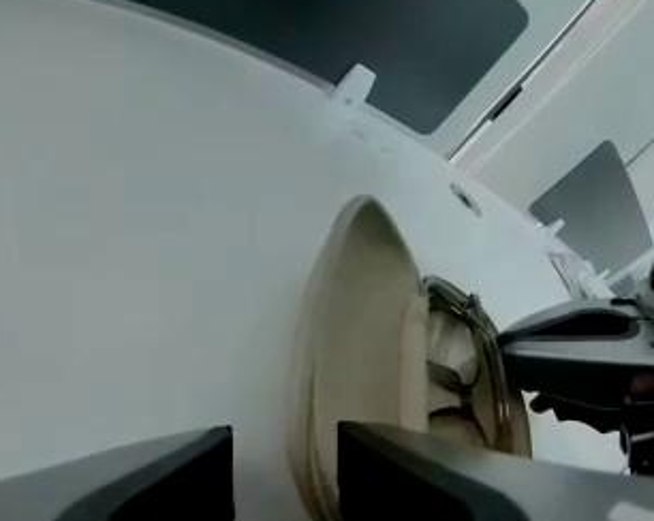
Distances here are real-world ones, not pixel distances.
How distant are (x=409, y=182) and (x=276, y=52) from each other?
0.750 feet

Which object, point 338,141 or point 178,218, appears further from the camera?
point 338,141

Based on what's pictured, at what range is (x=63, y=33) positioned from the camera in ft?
0.65

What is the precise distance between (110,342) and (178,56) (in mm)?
291

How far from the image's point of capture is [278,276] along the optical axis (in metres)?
0.18

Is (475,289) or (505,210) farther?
(505,210)

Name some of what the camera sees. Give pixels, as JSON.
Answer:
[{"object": "glasses", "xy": [473, 355]}]

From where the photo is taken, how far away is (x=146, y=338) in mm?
120

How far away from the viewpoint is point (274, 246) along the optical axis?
19.5 centimetres

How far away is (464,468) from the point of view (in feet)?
0.24

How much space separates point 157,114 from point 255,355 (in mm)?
187

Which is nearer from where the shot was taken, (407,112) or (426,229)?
(426,229)

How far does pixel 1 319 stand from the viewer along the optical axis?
86 mm

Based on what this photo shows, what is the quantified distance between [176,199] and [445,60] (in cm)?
41.1

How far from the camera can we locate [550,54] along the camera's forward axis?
0.72 metres

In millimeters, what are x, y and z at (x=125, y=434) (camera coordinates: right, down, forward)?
(-72, 64, 94)

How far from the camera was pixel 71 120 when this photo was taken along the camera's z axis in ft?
0.51

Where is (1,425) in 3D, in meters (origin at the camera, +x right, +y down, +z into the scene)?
(-0.108, 0.056, 0.069)
